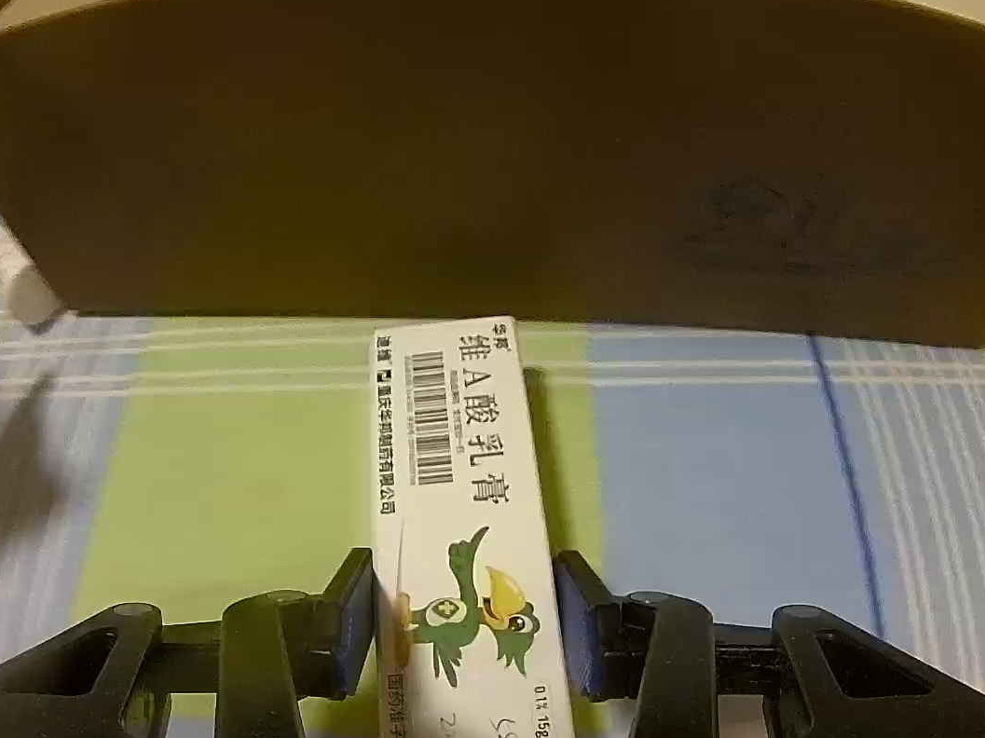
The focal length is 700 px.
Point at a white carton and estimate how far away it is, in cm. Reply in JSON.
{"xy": [467, 492], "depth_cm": 13.9}
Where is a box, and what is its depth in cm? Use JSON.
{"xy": [523, 165], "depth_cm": 16.1}
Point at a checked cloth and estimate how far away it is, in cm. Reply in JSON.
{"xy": [224, 464], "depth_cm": 19.6}
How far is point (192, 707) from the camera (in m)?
0.152
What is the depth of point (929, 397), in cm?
19.1
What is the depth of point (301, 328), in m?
0.221
